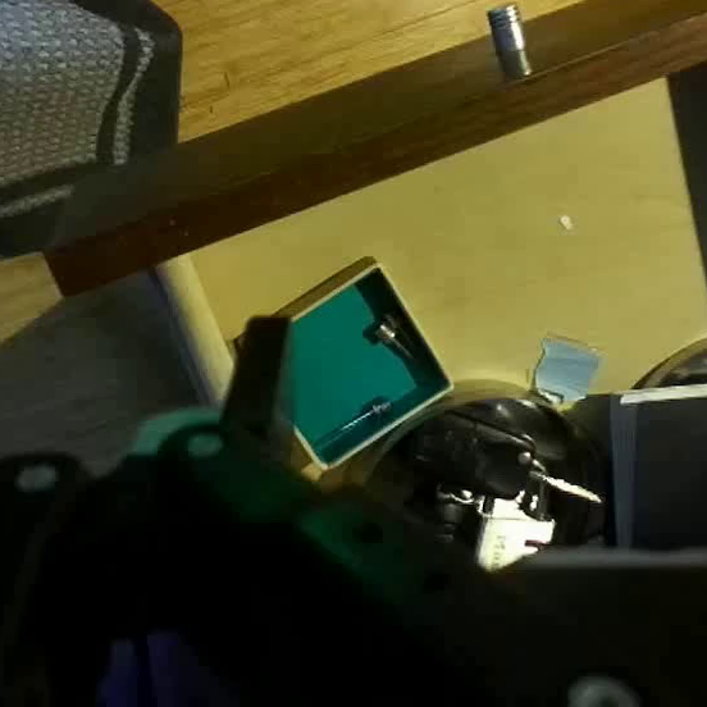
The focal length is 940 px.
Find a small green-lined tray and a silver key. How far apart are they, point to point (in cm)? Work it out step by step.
Small green-lined tray: pixel (337, 368), depth ≈ 41.3 cm
Silver key: pixel (568, 487), depth ≈ 44.8 cm
Difference across the image ≈ 12.5 cm
Depth difference = 44.8 - 41.3 = 3.5 cm
Distance = √(difference across the image² + depth difference²) = √(12.5² + 3.5²) = 13.0 cm
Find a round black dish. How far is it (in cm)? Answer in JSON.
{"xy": [555, 425], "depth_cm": 45.0}
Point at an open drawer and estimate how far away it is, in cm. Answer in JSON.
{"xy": [465, 220], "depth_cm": 42.3}
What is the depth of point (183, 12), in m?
1.381
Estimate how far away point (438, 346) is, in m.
0.434
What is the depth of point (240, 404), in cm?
12.9
